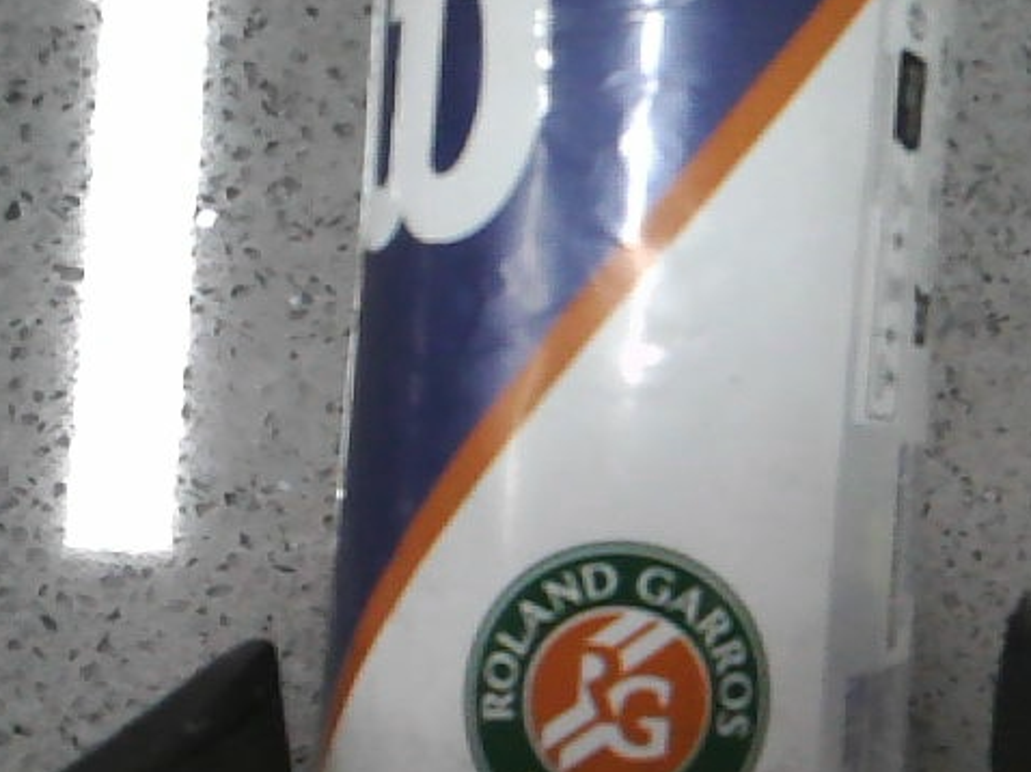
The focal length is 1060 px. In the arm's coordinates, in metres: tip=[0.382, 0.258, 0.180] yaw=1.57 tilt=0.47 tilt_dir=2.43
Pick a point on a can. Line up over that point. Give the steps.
Can: pixel (613, 736)
Spot straight below the gripper: (650, 706)
Gap right in the image ≈ -0.008 m
Gap up in the image ≈ 0.002 m
Image right, in the arm's axes = (cos(yaw), sin(yaw)) = (cos(1.57), sin(1.57)) = (0.001, 1.000)
Image up, in the arm's axes = (-sin(yaw), cos(yaw)) = (-1.000, 0.001)
Move = gap right × image right + gap up × image up = -0.008 × (0.001, 1.000) + 0.002 × (-1.000, 0.001) = (-0.002, -0.008) m
New position = tip + move = (0.382, 0.258) + (-0.002, -0.008) = (0.380, 0.250) m
Length of the move = √((-0.002)² + (-0.008)²) = 0.008 m
Lined up before moving (within 0.02 m)? 0.008 < 0.02, so yes
